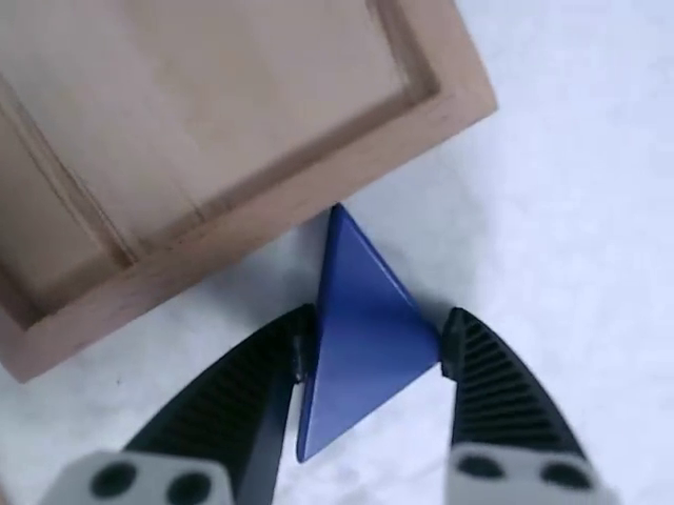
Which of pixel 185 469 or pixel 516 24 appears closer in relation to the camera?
pixel 185 469

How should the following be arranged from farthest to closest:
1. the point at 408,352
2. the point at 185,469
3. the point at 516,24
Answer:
the point at 408,352 → the point at 516,24 → the point at 185,469

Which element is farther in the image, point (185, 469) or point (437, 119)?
point (437, 119)

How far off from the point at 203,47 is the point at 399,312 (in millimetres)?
70

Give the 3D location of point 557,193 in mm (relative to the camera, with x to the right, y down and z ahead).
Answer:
(47, -14, 108)

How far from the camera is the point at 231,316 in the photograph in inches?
4.40

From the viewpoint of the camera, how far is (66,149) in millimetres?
95

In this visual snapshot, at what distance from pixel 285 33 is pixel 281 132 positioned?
0.060 feet

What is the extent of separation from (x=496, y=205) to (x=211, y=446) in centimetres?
7.6

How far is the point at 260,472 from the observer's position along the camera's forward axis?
0.286 ft

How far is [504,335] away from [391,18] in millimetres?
77

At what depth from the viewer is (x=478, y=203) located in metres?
0.107

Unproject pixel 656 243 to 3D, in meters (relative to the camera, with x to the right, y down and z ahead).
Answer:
(0.073, -0.002, 0.114)

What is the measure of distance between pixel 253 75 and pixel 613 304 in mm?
100

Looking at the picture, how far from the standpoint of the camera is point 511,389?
9.5cm

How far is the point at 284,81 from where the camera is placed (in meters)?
0.093

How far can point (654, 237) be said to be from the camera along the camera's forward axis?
11.3 centimetres

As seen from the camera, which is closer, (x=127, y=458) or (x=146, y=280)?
(x=127, y=458)

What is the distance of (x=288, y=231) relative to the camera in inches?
4.20

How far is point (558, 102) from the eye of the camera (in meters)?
0.101

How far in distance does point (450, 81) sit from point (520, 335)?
6.4 centimetres

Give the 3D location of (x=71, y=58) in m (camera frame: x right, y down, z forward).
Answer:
(-0.052, -0.036, 0.089)

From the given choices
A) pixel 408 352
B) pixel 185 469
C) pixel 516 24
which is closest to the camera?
pixel 185 469
